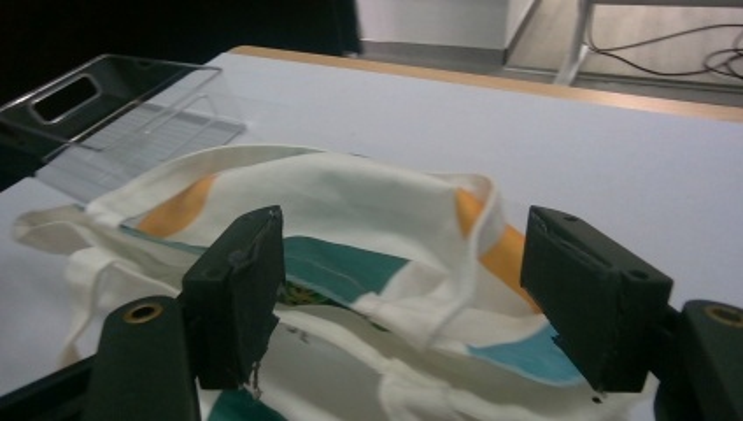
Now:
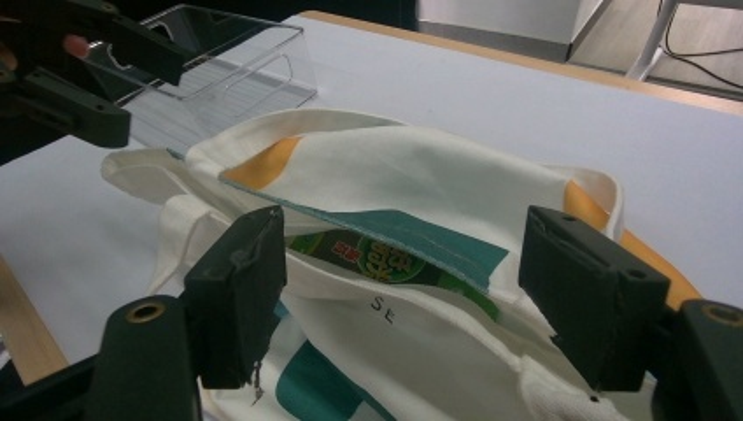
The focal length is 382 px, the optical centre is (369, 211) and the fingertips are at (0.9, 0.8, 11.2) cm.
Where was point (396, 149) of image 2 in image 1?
[305, 177]
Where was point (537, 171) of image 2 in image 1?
[428, 181]
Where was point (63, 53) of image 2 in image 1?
out of view
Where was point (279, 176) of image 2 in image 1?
[198, 215]
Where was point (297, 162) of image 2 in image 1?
[214, 199]
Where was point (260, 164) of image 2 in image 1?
[178, 205]
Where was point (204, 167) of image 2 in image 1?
[104, 220]
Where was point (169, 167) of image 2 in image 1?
[78, 222]
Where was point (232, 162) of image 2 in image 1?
[138, 210]
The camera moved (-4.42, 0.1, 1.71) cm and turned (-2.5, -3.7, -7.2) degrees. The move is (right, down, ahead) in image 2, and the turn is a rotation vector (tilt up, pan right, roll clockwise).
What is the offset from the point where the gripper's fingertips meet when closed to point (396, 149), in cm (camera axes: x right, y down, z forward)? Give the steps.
Same point in image 1: (305, 177)
Lens distortion: small
Corrected for the turn = (305, 177) rotated by (2.5, 3.7, 7.2) degrees = (336, 154)
Parallax in x = 336 - 396 = -60 px
Pixels from centre = 336 - 369 = -33 px
Depth = (focal length · move right - pixels from centre · move ahead) / parallax = (382 · (-4.42) - (-33) · 1.71) / (-60) = (-1688.44 - (-56.43)) / (-60) = -1632.01 / (-60) = 27.2 cm
Right of the camera = (x - centre x) · depth / focal length = (396 - 369) · 27.2 / 382 = 1.9 cm
Down from the camera = (y - centre y) · depth / focal length = (149 - 211) · 27.2 / 382 = -4.4 cm
Offset = (right, down, depth) - fingertips = (1.9, -4.4, 27.2) - (0.9, 0.8, 11.2) = (1.0, -5.2, 16.0) cm
Between the fingers? no
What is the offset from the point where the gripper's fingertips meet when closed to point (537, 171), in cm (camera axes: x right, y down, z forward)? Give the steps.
Same point in image 1: (428, 181)
Lens distortion: small
Corrected for the turn = (428, 181) rotated by (2.5, 3.7, 7.2) degrees = (458, 173)
Parallax in x = 458 - 537 = -79 px
Pixels from centre = 458 - 369 = 89 px
Depth = (focal length · move right - pixels from centre · move ahead) / parallax = (382 · (-4.42) - 89 · 1.71) / (-79) = (-1688.44 - 152.19) / (-79) = -1840.63 / (-79) = 23.3 cm
Right of the camera = (x - centre x) · depth / focal length = (537 - 369) · 23.3 / 382 = 10.2 cm
Down from the camera = (y - centre y) · depth / focal length = (171 - 211) · 23.3 / 382 = -2.4 cm
Offset = (right, down, depth) - fingertips = (10.2, -2.4, 23.3) - (0.9, 0.8, 11.2) = (9.3, -3.2, 12.1) cm
Between the fingers? no
